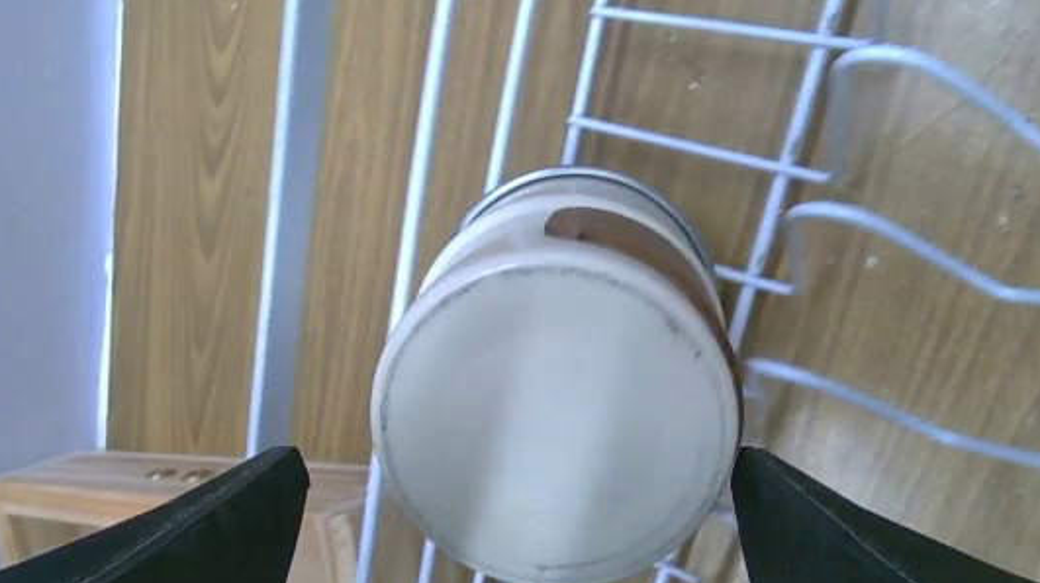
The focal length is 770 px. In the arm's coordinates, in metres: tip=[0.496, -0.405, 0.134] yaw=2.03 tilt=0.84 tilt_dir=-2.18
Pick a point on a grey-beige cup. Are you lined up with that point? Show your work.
Grey-beige cup: pixel (555, 413)
Going straight down, the gripper lands at: (516, 463)
Gap right in the picture ≈ 0.015 m
Gap up in the picture ≈ 0.014 m
Picture right, in the arm's axes = (cos(yaw), sin(yaw)) = (cos(2.03), sin(2.03)) = (-0.443, 0.896)
Picture up, in the arm's axes = (-sin(yaw), cos(yaw)) = (-0.896, -0.443)
Move = gap right * picture right + gap up * picture up = 0.015 * (-0.443, 0.896) + 0.014 * (-0.896, -0.443) = (-0.019, 0.007) m
Goal = tip + move = (0.496, -0.405) + (-0.019, 0.007) = (0.477, -0.398) m
Length of the move = sqrt((-0.019)^2 + 0.007^2) = 0.02025 m
Lined up (within 0.02 m)? 0.02025 >= 0.02, so no
